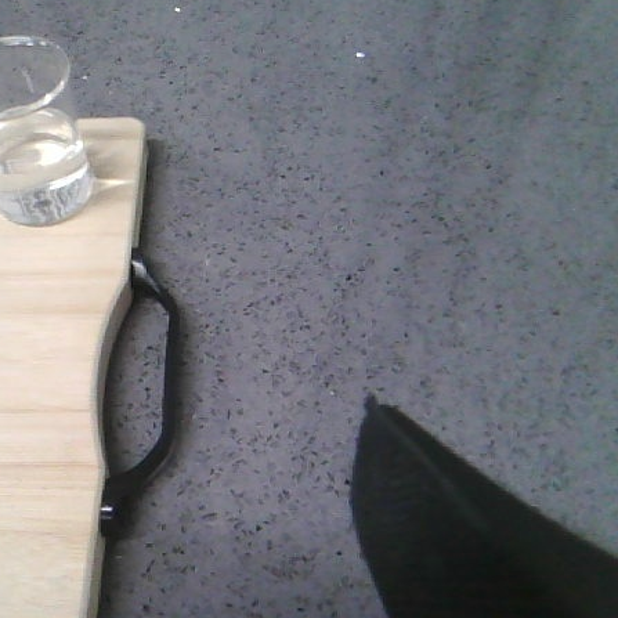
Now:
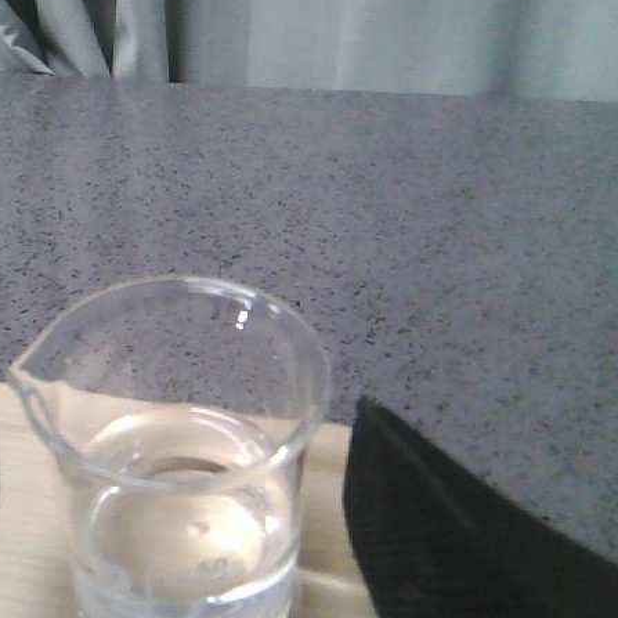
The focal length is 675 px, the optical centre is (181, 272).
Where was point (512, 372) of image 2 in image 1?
[239, 82]
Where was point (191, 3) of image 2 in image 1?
out of view
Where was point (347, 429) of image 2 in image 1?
[128, 120]
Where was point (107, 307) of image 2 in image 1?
out of view
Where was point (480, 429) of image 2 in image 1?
[213, 115]
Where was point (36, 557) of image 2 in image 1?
out of view
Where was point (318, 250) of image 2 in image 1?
[136, 21]
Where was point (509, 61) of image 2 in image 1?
out of view
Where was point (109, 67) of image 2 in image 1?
out of view
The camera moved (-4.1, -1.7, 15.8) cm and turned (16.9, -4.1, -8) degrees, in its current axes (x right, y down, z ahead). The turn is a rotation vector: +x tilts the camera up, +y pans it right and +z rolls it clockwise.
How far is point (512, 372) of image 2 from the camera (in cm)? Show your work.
In image 1: (239, 82)
Lens distortion: small
Corrected for the turn = (239, 82) rotated by (-16.9, 4.1, 8) degrees = (297, 297)
Shift in x = 297 - 512 = -215 px
Pixels from centre = 297 - 181 = 116 px
Depth = (focal length × move right - pixels from centre × move ahead) / shift = (675 × (-4.1) - 116 × 15.8) / (-215) = (-2767.5 - 1832.8) / (-215) = -4600.3 / (-215) = 21.4 cm
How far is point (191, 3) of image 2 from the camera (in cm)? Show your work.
In image 1: out of view, so can't triangulate
Depth by eye ≈ 45.8 cm
